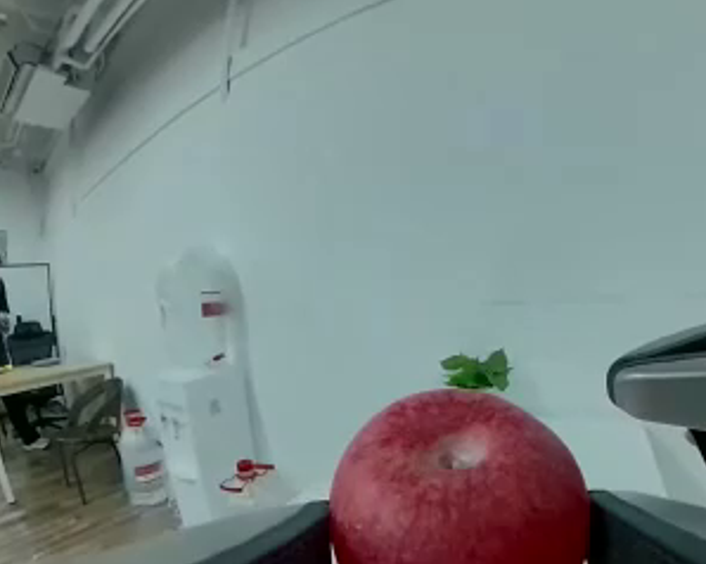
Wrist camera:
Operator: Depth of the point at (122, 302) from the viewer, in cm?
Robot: Approx. 244 centimeters
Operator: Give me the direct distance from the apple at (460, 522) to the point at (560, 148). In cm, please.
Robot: Approx. 102 centimeters
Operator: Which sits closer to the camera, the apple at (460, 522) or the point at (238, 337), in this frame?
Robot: The apple at (460, 522)
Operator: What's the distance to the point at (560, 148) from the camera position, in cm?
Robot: Approx. 83 centimeters
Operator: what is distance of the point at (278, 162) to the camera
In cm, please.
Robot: Approx. 147 centimeters
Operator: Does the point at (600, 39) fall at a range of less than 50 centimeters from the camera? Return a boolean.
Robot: False
